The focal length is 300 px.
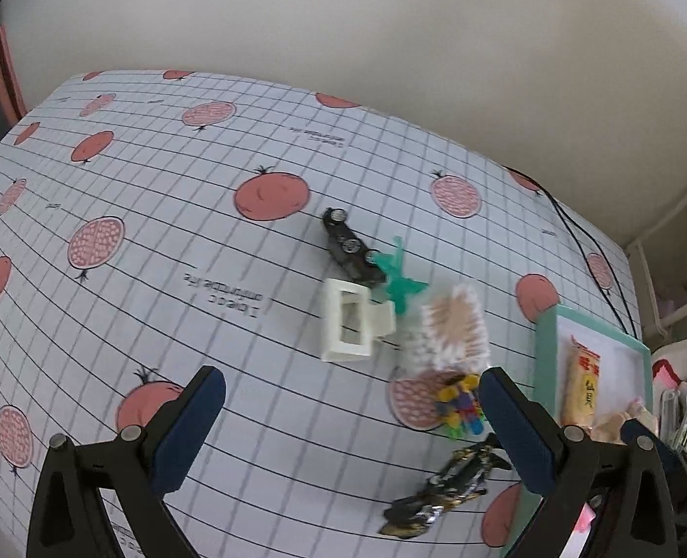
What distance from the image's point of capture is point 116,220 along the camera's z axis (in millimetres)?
206

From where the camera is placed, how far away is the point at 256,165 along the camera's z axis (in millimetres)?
258

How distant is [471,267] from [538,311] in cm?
8.2

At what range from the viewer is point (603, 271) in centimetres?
29.4

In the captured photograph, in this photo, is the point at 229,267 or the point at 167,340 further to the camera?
the point at 229,267

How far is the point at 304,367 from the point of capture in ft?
0.608

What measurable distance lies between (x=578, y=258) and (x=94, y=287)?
50.0 cm

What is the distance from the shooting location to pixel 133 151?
0.245 m

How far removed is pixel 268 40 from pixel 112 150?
23.6 cm

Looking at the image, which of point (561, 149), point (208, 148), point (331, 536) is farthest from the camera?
point (561, 149)

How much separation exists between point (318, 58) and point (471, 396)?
39.9cm

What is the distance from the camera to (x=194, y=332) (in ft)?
0.593

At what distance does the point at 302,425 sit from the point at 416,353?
84 millimetres

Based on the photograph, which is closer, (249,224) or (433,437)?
(433,437)

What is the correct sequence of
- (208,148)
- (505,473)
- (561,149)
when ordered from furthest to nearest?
(561,149) > (208,148) > (505,473)

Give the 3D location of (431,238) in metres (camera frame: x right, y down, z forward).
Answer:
(0.077, -0.035, 0.254)

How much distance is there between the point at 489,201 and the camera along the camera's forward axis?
0.296 m

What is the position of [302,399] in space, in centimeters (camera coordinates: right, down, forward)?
(-2.6, 7.5, 17.6)

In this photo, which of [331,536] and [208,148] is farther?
[208,148]

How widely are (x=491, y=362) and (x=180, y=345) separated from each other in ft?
0.744

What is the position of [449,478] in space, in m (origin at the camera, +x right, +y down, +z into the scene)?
(0.062, 0.118, 0.142)

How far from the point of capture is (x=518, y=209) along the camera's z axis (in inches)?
11.88

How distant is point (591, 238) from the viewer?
304mm
